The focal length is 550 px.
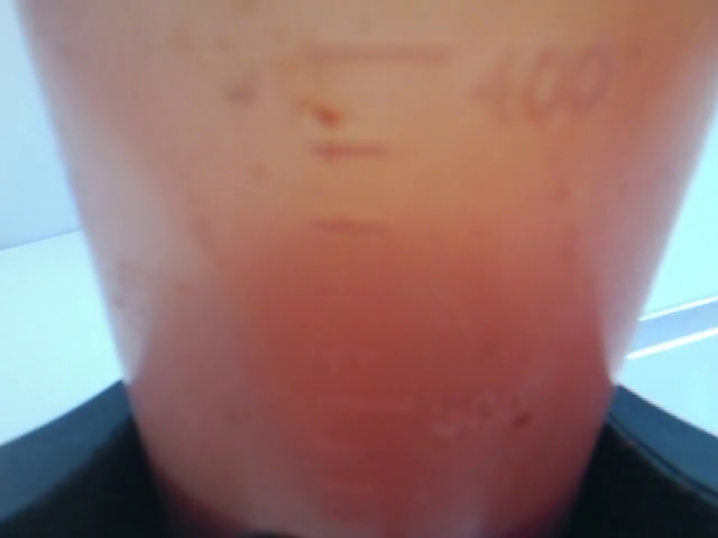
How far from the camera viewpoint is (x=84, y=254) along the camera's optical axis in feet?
1.318

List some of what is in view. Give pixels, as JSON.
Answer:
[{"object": "red sauce", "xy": [359, 370]}]

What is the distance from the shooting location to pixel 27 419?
0.908 feet

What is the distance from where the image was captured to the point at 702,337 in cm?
31.3

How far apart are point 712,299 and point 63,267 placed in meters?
0.426

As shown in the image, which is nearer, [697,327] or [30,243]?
[697,327]

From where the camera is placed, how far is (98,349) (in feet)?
1.046

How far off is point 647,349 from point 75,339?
0.324m

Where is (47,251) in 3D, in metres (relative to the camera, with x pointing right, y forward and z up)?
(-0.224, 0.404, -0.005)

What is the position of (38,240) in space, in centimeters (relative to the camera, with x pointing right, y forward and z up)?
(-23.0, 40.3, 0.3)

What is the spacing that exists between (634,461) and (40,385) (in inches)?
12.01

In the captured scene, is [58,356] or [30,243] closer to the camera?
[58,356]

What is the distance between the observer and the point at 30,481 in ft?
0.211

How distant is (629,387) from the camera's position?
0.279m

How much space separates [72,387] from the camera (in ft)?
0.965

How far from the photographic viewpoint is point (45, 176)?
375 millimetres
